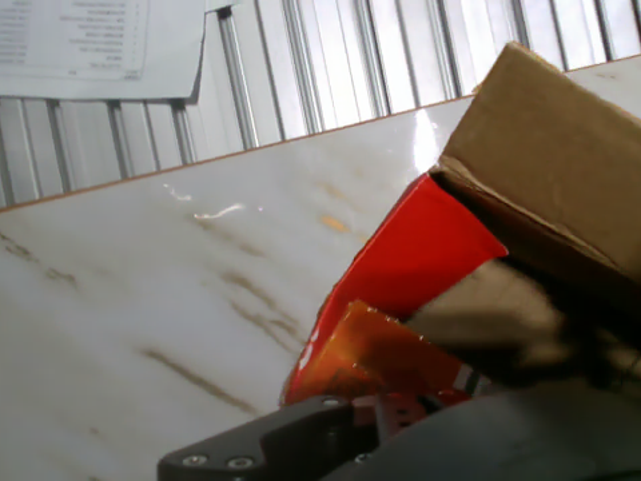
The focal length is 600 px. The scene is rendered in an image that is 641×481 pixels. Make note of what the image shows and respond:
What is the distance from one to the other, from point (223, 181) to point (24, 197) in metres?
0.148

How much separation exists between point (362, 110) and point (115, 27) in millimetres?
179

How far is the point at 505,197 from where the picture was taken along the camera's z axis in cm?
23.9

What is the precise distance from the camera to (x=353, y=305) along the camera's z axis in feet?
0.808

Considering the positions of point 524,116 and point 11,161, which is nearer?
point 524,116

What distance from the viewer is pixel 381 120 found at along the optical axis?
388mm

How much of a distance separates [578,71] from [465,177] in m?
0.178

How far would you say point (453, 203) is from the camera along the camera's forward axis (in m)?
0.249

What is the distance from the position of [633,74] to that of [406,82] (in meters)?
0.132

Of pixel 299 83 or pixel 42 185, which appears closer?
pixel 299 83

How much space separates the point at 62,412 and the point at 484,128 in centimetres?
35.1

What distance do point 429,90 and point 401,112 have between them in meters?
0.022

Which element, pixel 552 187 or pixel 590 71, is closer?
pixel 552 187

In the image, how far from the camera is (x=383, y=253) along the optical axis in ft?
0.845

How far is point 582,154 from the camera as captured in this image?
0.207 metres

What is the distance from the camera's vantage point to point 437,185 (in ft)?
0.817

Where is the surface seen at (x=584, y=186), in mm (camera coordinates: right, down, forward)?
(92, -19, 216)

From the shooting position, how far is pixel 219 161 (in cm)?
40.3

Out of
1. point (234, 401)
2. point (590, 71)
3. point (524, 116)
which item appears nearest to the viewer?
point (524, 116)

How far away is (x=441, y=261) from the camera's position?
0.264 meters

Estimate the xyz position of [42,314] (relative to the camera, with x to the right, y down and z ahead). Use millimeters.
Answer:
(-197, 52, 421)

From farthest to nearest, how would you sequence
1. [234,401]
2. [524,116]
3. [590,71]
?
[234,401] > [590,71] > [524,116]

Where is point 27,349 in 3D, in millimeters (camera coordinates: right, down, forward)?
(-208, 77, 423)
